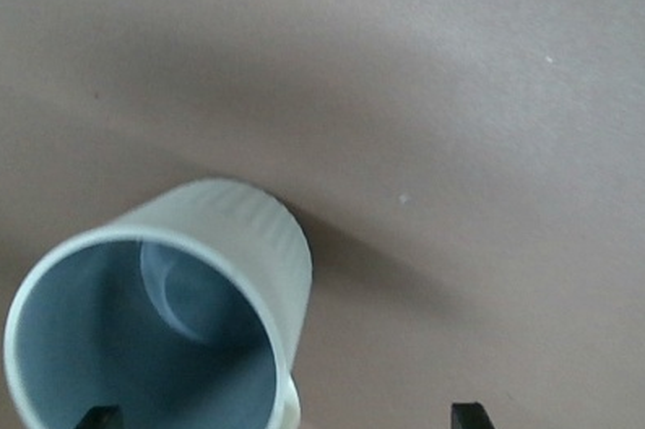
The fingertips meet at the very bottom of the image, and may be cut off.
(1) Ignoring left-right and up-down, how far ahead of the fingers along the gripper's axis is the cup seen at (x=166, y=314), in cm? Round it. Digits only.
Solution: 11
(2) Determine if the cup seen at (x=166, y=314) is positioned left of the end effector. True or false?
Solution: true
